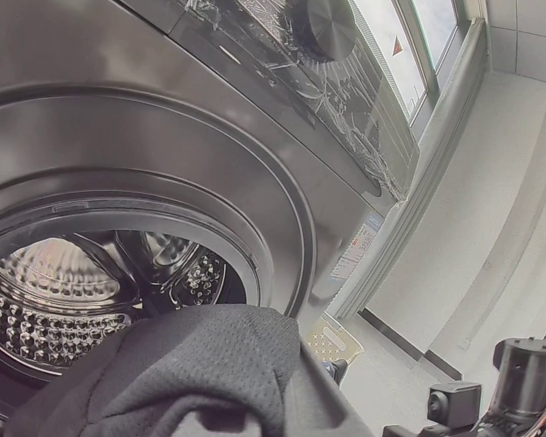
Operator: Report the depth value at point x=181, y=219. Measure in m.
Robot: roughly 0.183 m
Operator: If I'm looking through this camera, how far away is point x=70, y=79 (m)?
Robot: roughly 0.100 m
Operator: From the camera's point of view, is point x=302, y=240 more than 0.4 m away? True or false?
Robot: false
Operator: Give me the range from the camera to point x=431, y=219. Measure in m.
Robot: roughly 2.107 m
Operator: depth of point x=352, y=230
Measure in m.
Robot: roughly 0.334 m
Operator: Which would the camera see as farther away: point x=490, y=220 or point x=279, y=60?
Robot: point x=490, y=220
